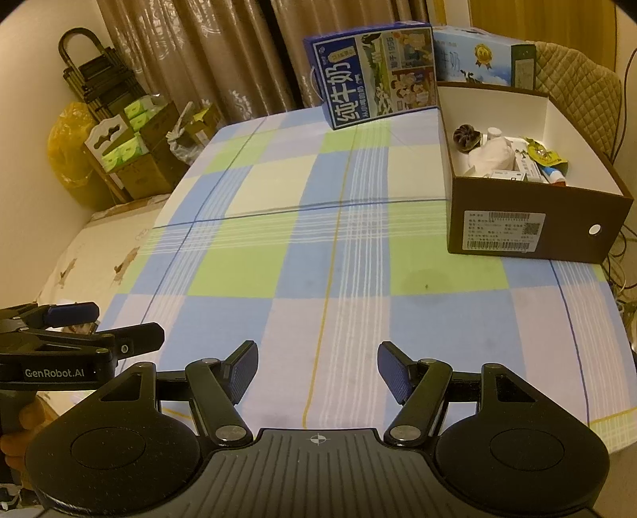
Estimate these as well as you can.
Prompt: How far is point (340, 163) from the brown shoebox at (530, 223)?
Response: 367 millimetres.

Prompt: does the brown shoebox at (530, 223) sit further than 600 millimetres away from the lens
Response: Nope.

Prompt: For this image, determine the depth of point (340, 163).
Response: 543 millimetres.

